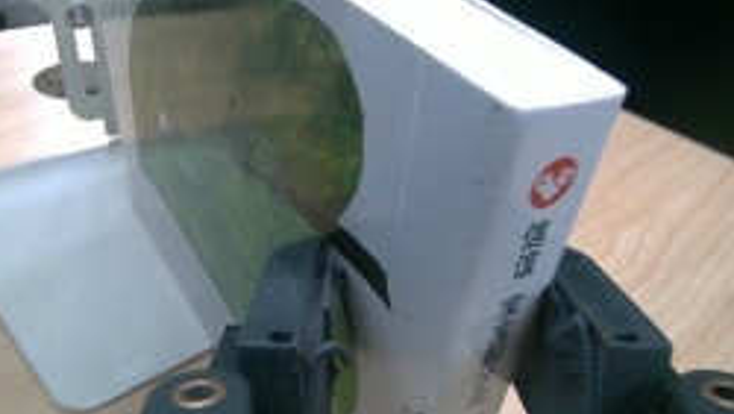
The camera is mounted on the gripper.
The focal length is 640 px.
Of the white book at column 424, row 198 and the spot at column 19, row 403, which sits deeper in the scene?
The spot at column 19, row 403, I'd say.
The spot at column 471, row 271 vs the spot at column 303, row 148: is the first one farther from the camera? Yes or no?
No.
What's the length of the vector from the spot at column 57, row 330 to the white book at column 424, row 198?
Looks like 16.1 centimetres.
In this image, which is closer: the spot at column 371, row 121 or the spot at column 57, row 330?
The spot at column 371, row 121 is the nearer one.
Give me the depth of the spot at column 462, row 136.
I'd say 6.9 centimetres.
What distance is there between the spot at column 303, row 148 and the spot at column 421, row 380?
3.9 centimetres or so.
